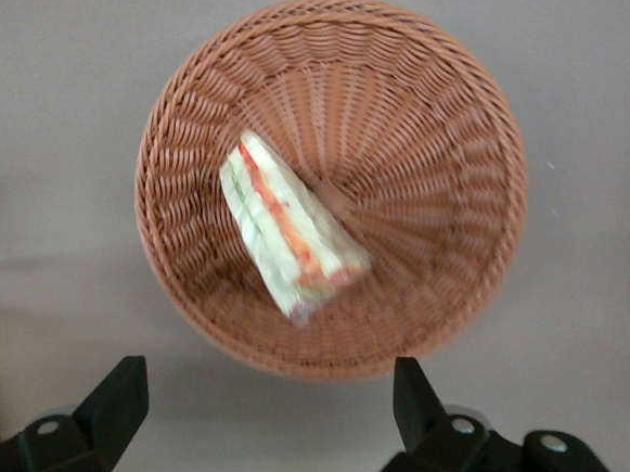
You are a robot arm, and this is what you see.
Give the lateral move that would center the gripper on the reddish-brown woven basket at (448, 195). Right: 13.2 cm.
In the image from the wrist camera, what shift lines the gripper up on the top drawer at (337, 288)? The camera can't see the top drawer from here.
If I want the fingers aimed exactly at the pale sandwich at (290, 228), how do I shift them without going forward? Right: 0.3 cm and up: 3.4 cm.
